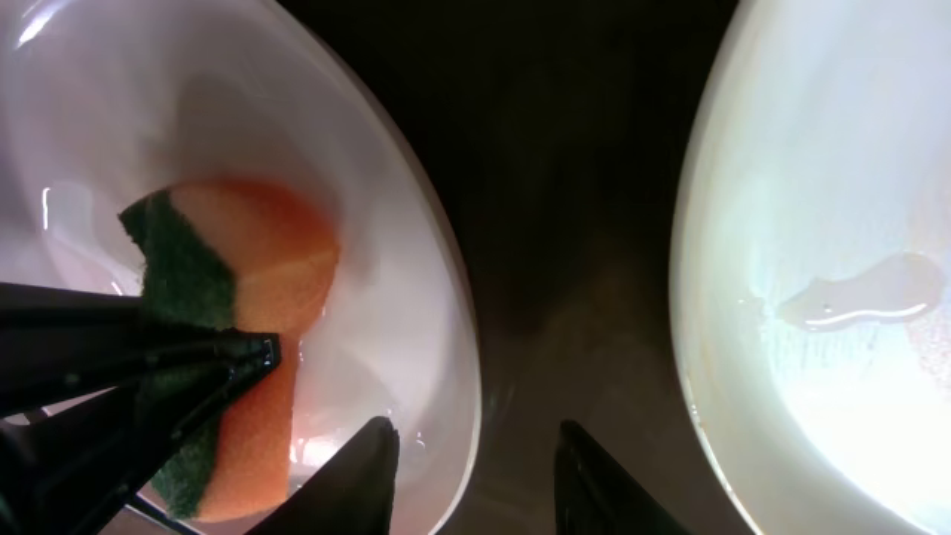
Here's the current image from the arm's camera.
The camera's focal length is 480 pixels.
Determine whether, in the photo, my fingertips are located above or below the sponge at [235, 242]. below
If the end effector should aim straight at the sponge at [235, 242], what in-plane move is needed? left 5.4 cm; up 3.0 cm
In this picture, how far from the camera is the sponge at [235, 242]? 11.0 cm
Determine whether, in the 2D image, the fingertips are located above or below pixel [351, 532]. above
